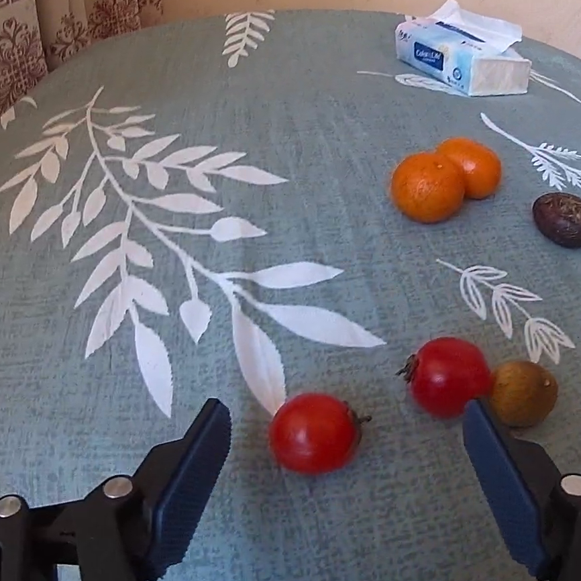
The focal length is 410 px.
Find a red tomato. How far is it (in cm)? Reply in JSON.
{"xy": [315, 433], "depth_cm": 11.5}
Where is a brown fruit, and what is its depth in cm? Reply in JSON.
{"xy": [524, 393], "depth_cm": 13.2}
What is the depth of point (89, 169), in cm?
23.4
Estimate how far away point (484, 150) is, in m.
0.23
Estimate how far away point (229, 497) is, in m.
0.12
